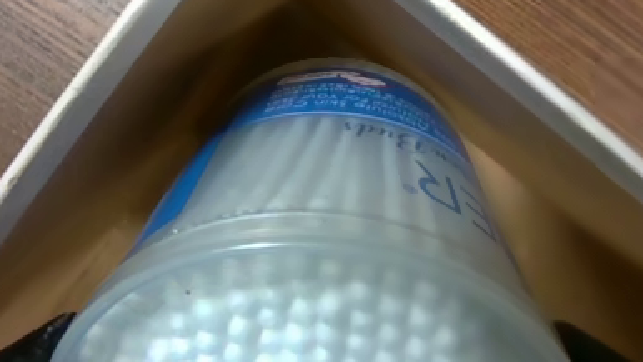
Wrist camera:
Query: Depth reading at point [244, 224] (millimeters)? Just the number.
Result: 69
Query: Depth reading at point [412, 181] (millimeters)? Just the number.
Result: 84
Query: Depth reading at point [518, 241] (millimeters)? Just the number.
Result: 189
Query: Depth reading at point [630, 297] (millimeters)? Just the number.
Result: 192
